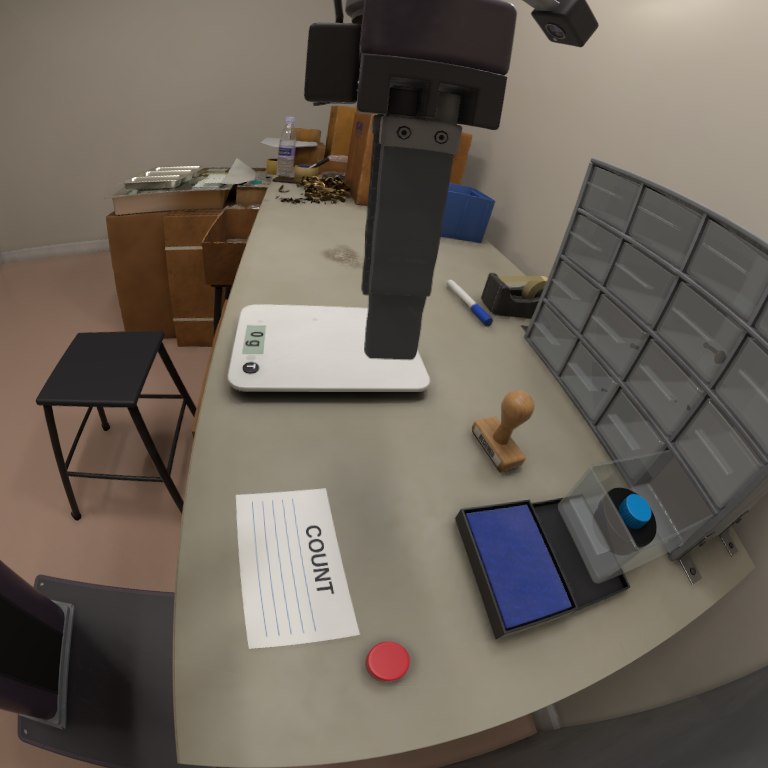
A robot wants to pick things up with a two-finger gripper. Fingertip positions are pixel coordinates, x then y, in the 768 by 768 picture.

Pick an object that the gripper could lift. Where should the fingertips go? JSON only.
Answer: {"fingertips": [[485, 395], [538, 444]]}

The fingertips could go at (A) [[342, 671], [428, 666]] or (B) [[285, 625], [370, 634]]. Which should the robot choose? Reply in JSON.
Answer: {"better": "A", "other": "misses"}

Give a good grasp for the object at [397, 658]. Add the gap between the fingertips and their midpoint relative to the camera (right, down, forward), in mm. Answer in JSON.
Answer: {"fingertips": [[361, 637], [411, 689]], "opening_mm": 50, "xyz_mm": [1, 184, 208]}

